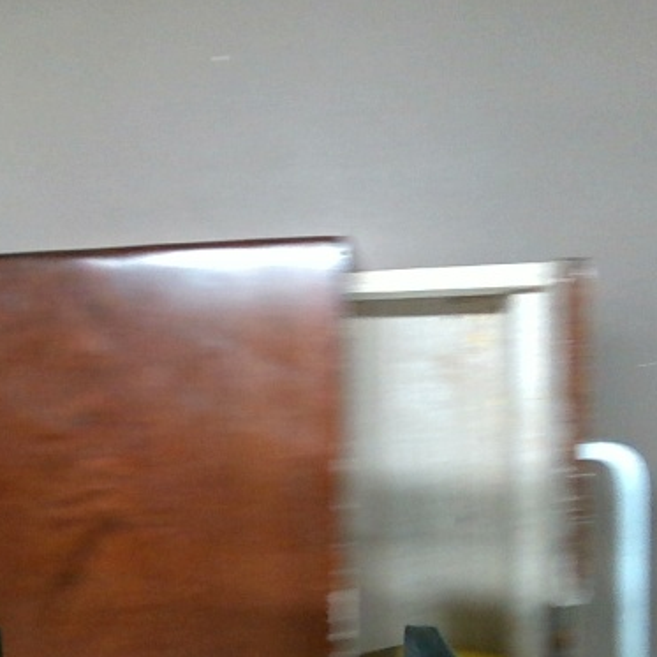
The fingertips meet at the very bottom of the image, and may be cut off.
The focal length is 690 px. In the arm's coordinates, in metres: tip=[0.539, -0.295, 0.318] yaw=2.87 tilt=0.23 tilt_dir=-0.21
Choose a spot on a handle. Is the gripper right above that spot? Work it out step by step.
Handle: pixel (626, 465)
Where the gripper would land: (286, 509)
Gap right in the picture ≈ 0.146 m
Gap up in the picture ≈ 0.006 m
Picture right, in the arm's axes = (cos(yaw), sin(yaw)) = (cos(2.87), sin(2.87)) = (-0.963, 0.268)
Picture up, in the arm's axes = (-sin(yaw), cos(yaw)) = (-0.268, -0.963)
Move = gap right × picture right + gap up × picture up = 0.146 × (-0.963, 0.268) + 0.006 × (-0.268, -0.963) = (-0.142, 0.033) m
Target = tip + move = (0.539, -0.295) + (-0.142, 0.033) = (0.397, -0.262) m
Distance to move = √((-0.142)² + 0.033²) = 0.146 m
Lined up (within 0.02 m)? 0.146 ≥ 0.02, so no
